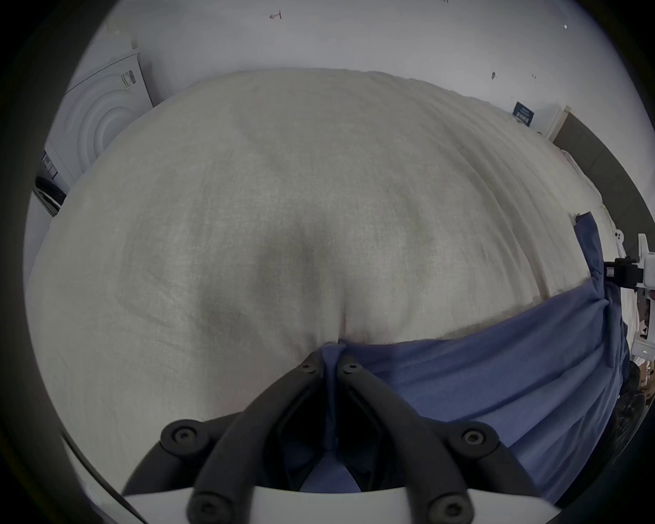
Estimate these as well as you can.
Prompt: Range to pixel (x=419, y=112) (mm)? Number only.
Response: 268

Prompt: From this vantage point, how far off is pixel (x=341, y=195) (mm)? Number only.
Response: 153

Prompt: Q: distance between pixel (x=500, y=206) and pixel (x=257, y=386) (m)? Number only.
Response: 0.275

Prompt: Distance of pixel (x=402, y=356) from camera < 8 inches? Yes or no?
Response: yes

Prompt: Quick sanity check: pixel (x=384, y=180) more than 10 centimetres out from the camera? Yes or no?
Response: yes

